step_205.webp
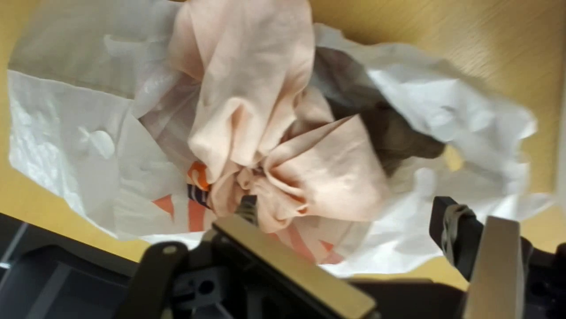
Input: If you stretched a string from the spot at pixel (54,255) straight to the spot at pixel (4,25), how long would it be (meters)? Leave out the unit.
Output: 0.639
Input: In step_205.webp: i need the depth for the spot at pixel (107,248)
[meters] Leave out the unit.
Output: 0.590
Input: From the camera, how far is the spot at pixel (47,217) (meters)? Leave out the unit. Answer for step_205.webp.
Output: 0.528
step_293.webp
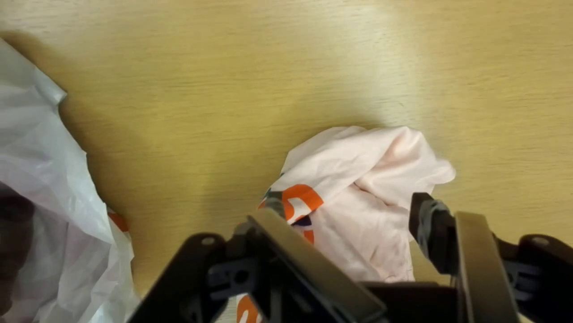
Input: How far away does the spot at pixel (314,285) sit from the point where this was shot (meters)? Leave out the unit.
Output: 0.083
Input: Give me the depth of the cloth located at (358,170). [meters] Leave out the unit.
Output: 0.269
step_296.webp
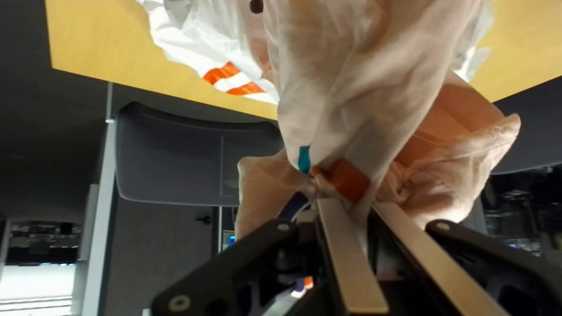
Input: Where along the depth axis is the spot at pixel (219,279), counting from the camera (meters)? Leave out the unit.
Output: 0.088
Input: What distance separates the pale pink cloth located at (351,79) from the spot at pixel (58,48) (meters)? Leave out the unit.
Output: 0.620
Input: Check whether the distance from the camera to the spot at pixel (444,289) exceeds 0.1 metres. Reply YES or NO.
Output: NO
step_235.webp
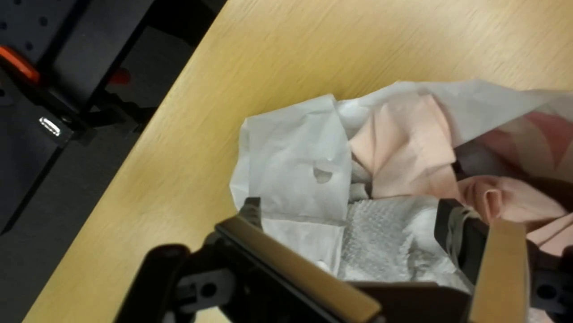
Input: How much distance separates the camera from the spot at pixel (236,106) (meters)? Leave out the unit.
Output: 0.303
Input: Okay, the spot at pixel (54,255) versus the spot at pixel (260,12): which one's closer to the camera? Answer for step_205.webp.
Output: spot at pixel (260,12)
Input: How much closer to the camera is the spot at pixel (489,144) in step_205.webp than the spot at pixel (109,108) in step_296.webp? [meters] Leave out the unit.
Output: 0.654
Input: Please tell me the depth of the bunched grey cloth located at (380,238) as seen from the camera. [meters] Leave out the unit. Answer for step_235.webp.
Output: 0.228
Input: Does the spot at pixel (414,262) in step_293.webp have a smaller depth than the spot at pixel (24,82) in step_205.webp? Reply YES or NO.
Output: NO
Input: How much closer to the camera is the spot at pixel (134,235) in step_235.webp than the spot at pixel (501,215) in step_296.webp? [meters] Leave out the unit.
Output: 4.207
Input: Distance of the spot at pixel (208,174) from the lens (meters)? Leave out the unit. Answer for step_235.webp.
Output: 0.320
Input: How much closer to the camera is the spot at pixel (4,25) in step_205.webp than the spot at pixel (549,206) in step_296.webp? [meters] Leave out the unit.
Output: 3.822
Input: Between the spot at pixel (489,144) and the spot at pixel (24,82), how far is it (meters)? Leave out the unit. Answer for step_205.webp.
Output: 0.282
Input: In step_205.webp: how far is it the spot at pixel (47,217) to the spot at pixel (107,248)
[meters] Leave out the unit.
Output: 0.112
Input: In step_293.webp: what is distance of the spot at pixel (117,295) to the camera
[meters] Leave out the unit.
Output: 0.275
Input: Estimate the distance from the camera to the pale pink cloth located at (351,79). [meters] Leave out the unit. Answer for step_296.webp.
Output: 0.128
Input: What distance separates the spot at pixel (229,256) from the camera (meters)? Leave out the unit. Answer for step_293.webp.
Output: 0.110
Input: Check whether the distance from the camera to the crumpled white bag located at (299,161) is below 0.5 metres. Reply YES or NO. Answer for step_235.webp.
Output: YES
